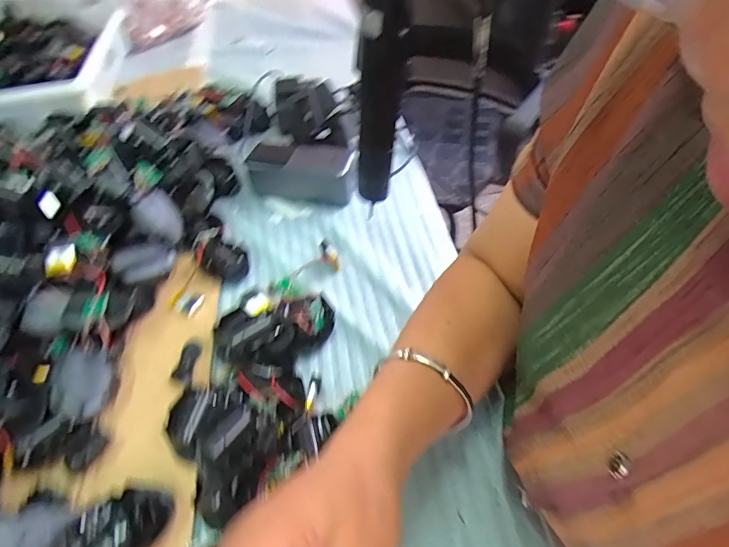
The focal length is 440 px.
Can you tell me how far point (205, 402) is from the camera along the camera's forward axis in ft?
1.197

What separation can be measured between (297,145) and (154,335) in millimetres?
271

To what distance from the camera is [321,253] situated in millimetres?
480

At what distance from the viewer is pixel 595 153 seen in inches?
9.18

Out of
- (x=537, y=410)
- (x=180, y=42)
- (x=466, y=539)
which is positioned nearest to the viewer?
(x=537, y=410)

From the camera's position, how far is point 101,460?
35.4cm

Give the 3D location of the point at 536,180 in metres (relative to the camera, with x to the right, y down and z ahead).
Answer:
(0.110, -0.059, 0.283)

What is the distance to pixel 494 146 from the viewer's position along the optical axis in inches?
43.10

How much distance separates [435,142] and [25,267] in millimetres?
960

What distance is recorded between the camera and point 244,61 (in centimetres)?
85.6

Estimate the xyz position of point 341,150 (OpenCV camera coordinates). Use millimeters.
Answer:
(-28, -150, 539)

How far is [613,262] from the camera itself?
0.218 meters

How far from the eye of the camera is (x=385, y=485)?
22.0 centimetres

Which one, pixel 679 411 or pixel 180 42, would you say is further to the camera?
pixel 180 42

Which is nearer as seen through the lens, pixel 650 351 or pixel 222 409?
pixel 650 351

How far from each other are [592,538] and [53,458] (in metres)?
0.395

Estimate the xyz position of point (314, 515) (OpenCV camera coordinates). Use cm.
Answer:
(-2.1, 10.2, 18.8)

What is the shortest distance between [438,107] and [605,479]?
1.106 meters

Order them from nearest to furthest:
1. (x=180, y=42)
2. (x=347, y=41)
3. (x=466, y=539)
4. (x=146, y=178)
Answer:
(x=466, y=539) → (x=146, y=178) → (x=180, y=42) → (x=347, y=41)

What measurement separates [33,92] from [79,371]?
0.510 meters

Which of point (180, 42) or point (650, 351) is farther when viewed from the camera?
point (180, 42)

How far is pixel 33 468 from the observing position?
0.355 meters
